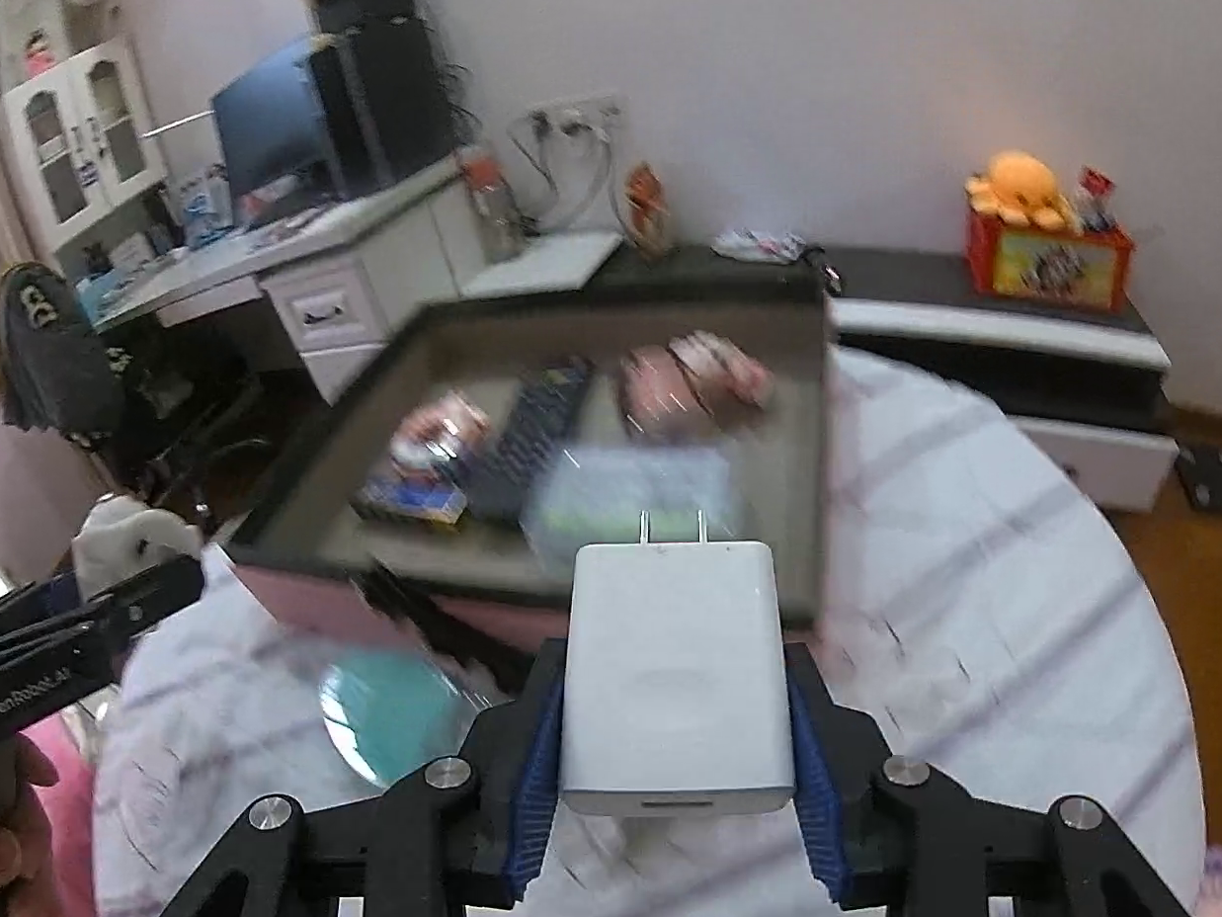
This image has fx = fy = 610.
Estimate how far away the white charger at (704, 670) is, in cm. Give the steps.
Real size ≈ 3.9 cm
Edges: (565, 674), (784, 669)
Apparent size = √((784 - 565)² + (674 - 669)²) = 219 px
Depth = focal length × real size / apparent size = 610 × 3.9 / 219 = 10.9 cm
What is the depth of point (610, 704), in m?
0.102
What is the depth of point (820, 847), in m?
0.075
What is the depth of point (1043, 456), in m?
0.282
